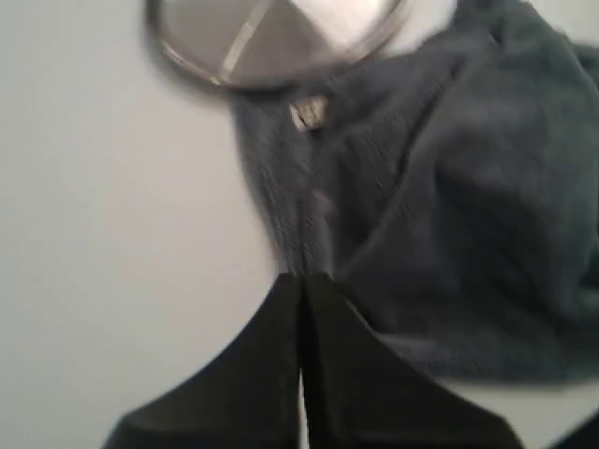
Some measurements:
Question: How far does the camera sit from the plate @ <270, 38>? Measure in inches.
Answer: 16.9

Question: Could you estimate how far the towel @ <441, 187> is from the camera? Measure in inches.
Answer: 11.5

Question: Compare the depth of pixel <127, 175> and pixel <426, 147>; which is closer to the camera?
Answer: pixel <426, 147>

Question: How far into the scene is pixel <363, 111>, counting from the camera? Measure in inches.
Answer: 14.0

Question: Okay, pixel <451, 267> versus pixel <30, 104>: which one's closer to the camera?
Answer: pixel <451, 267>

